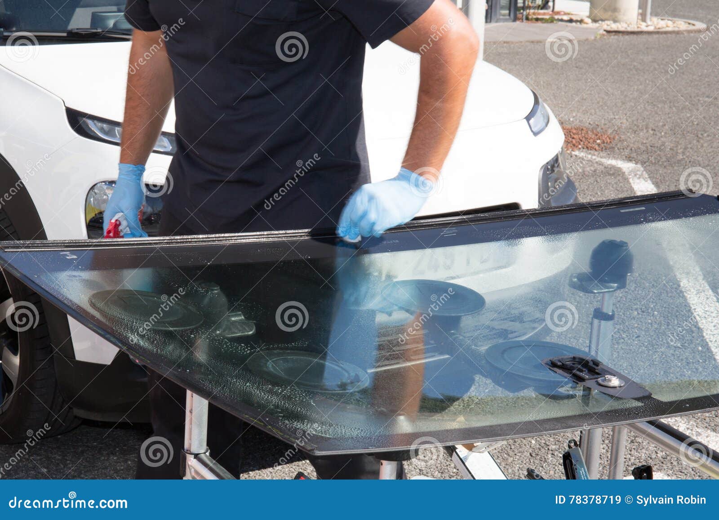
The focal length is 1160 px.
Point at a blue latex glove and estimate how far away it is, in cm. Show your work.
Position in the image: (384, 206)
Opposite edges: (337, 231), (430, 180)
Size in pixels = √((430 − 337)² + (231 − 180)²) = 106 px
Real size ≈ 18.9 cm
Depth = focal length × real size / size in pixels = 1160 × 18.9 / 106 = 206.8 cm
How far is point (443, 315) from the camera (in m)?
1.889
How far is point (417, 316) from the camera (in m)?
1.882
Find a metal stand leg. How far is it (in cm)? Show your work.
Position in the image: (605, 357)
Opposite edges: (590, 477), (606, 293)
Size in pixels = √((606 − 590)² + (477 − 293)²) = 185 px
Real size ≈ 30.5 cm
Depth = focal length × real size / size in pixels = 1160 × 30.5 / 185 = 191.2 cm
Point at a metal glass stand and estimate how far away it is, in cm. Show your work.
Position in the image: (602, 322)
Opposite edges: (591, 477), (608, 240)
Size in pixels = √((608 − 591)² + (477 − 240)²) = 238 px
Real size ≈ 41.3 cm
Depth = focal length × real size / size in pixels = 1160 × 41.3 / 238 = 201.3 cm
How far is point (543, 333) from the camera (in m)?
1.868
